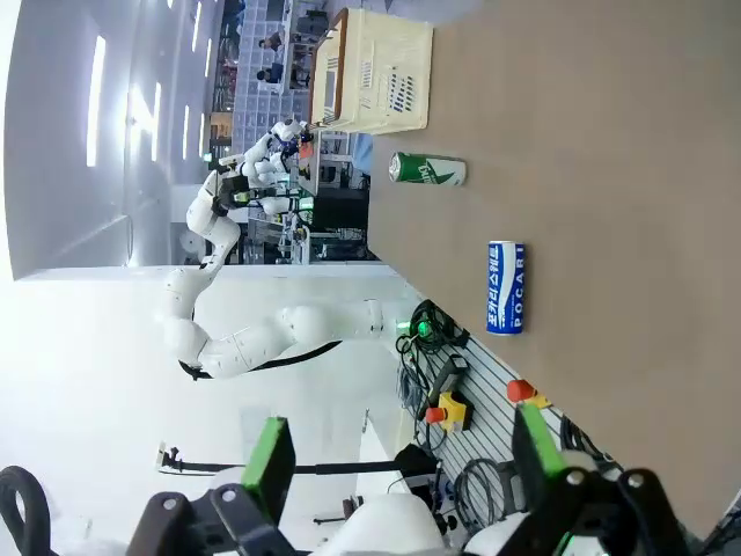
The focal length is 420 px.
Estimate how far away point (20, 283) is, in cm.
161.2
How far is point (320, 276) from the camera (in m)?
2.043
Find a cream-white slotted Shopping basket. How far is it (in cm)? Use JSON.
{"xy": [372, 57], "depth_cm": 78.3}
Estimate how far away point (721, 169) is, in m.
0.271
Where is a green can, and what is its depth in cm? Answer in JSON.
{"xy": [415, 168], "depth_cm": 70.8}
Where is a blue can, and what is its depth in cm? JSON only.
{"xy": [505, 306], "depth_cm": 56.7}
